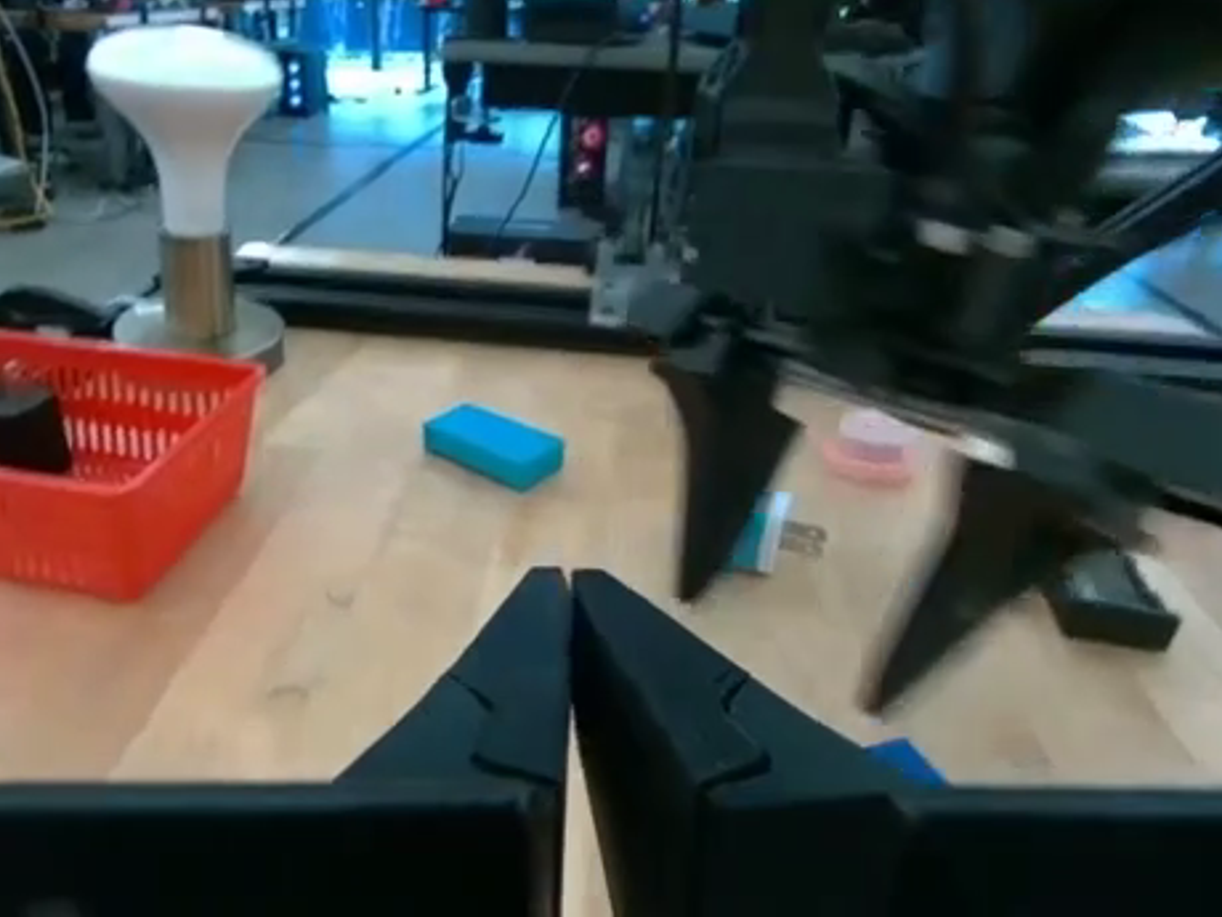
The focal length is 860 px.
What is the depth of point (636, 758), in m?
0.074
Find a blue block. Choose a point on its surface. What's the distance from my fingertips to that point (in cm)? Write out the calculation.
Where the fingertips would meet: at (564, 598), depth ≈ 11.0 cm
Blue block: at (474, 437), depth ≈ 40.6 cm
Ahead = object depth - fingertip depth = 40.6 - 11.0 = 29.6 cm
Right of the fingertips ≈ -1.5 cm
Down from the fingertips ≈ -2.4 cm
Total distance = √(ahead² + right² + down²) = √(29.6² + (-1.5)² + (-2.4)²) = 29.7 cm
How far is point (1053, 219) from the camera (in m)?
0.218
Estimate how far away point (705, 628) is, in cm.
31.6
